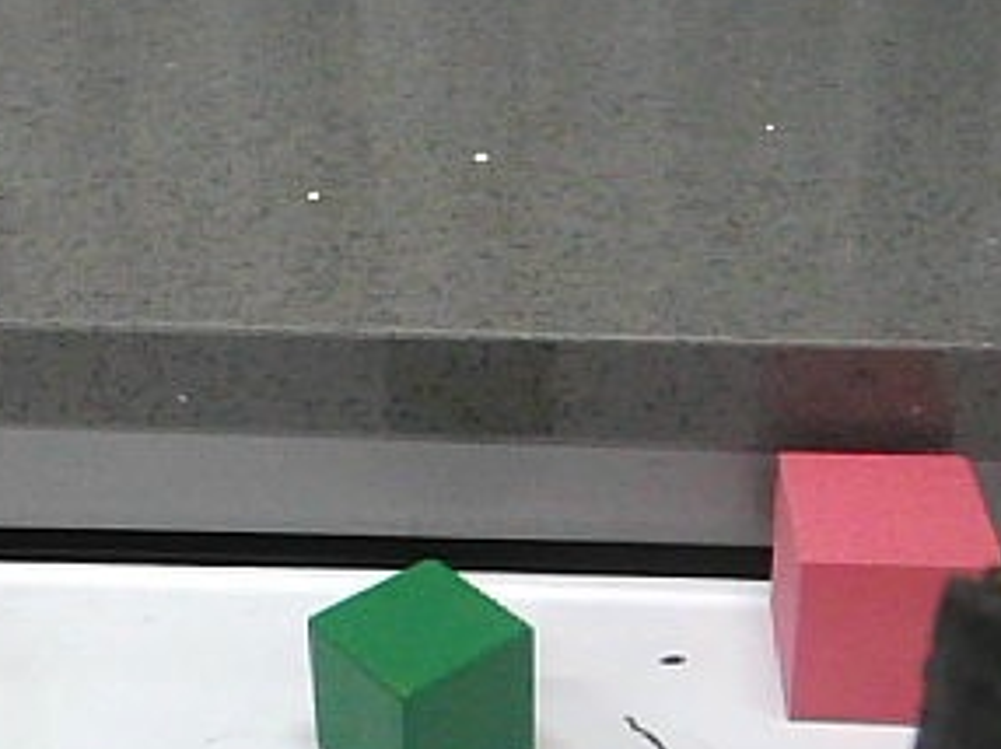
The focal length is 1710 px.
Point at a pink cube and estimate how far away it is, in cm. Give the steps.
Pixel: (876, 530)
Edges: (887, 456), (887, 722)
Size in the image = 722 - 456 = 266 px
Real size ≈ 8.2 cm
Distance = focal length * real size / size in the image = 1710 * 8.2 / 266 = 52.7 cm
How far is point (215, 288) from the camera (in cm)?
59.4
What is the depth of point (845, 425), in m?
0.566
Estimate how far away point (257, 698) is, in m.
0.546
